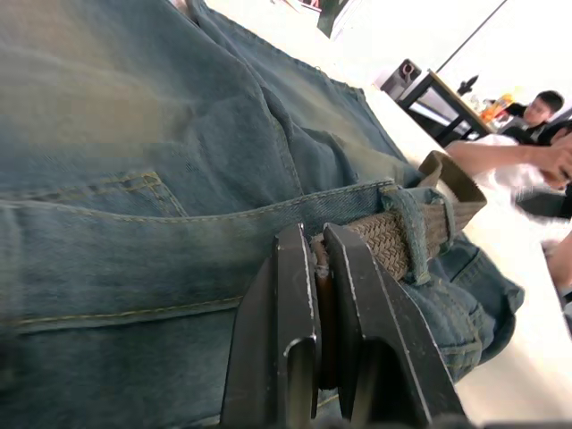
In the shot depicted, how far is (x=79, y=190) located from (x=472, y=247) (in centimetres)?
31.2

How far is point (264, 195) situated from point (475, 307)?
0.425 ft

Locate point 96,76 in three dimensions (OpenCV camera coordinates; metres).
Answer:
(-0.098, -0.073, 0.182)

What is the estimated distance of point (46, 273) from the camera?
9.6 cm

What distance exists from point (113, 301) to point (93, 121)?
96 mm

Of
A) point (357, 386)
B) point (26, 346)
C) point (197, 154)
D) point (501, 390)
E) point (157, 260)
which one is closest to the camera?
point (357, 386)

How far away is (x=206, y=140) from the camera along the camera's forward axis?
0.636ft

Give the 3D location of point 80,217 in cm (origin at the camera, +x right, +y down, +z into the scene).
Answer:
(-6.7, 0.1, 11.5)

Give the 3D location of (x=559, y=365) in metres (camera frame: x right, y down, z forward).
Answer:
(0.257, 0.140, 0.326)

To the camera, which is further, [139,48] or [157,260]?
[139,48]

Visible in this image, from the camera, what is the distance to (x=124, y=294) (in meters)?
0.104

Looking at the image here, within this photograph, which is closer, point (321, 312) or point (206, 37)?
point (321, 312)

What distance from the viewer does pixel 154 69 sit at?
219mm

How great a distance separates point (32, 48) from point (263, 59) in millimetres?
226

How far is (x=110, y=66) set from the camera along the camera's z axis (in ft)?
0.639

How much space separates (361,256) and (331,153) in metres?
0.217

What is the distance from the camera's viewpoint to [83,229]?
0.112 m

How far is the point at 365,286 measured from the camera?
6.8cm

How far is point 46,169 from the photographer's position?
0.411 ft

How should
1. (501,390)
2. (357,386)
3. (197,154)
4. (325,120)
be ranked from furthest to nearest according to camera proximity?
(325,120) > (501,390) > (197,154) > (357,386)

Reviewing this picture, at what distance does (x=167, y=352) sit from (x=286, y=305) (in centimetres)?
5.3

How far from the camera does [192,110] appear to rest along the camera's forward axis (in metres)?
0.211

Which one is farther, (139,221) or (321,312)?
(139,221)
